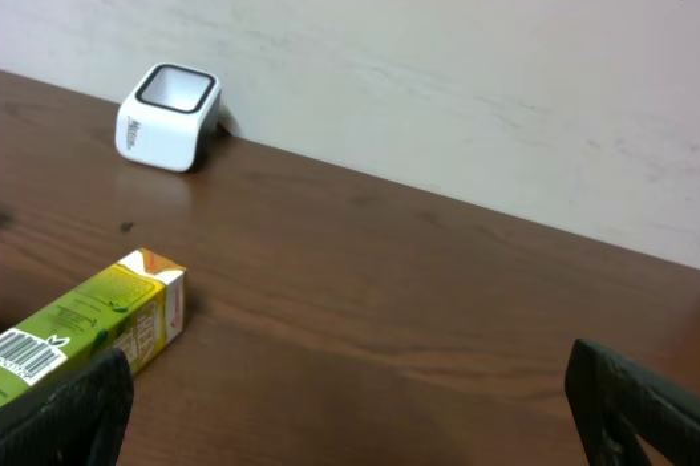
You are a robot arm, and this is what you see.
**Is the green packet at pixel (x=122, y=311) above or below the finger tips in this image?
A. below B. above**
B

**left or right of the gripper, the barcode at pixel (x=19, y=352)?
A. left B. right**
A

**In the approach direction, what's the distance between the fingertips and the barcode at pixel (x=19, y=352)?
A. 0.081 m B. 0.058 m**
A

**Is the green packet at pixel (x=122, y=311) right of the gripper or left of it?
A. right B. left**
B

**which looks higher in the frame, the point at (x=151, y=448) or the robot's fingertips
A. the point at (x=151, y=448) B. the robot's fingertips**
B

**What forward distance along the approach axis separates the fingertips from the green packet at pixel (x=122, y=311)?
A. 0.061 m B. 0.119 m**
B

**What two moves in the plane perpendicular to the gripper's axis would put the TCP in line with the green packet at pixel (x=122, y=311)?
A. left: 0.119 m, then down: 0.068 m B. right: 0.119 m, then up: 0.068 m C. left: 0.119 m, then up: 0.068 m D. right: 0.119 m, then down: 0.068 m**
A

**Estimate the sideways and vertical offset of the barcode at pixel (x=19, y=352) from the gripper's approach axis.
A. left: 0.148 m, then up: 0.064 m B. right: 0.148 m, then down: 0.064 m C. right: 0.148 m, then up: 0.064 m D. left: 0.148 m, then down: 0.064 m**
D

